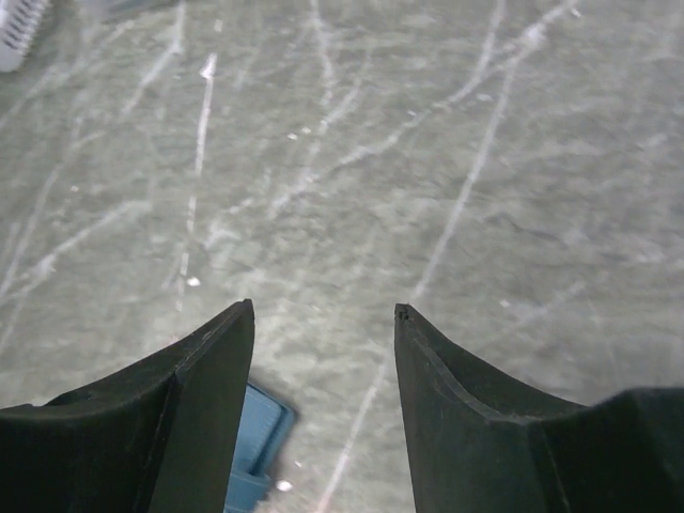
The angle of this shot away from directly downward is 16 deg.
